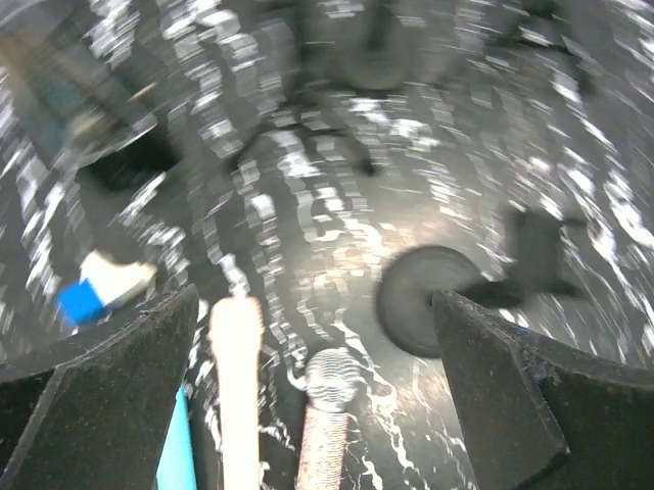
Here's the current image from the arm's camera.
1. Advance the TCP 10 inches along its approach direction: would it remain short of the round-based stand at 427,270?
No
2. How far forward until the jaws are level with the small tripod at 302,97?
13 inches
3. Give me the side offset to the round-based stand at 427,270, measured from the fingertips.
Right: 5 inches
